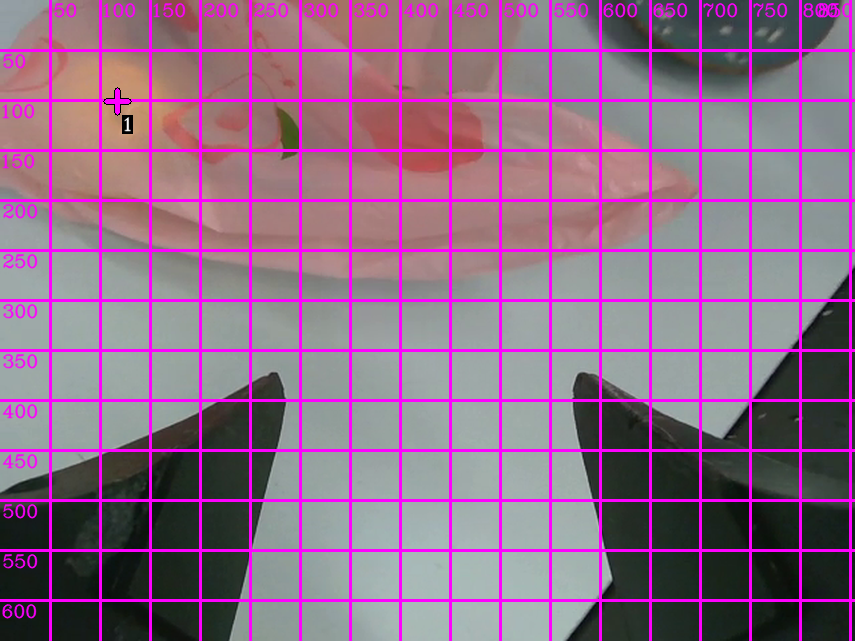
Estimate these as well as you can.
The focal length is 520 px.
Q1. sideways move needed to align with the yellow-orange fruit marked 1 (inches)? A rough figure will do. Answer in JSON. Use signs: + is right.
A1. {"right_in": -8}

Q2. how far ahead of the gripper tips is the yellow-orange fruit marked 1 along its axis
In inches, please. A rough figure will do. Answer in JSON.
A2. {"value_in": 9}

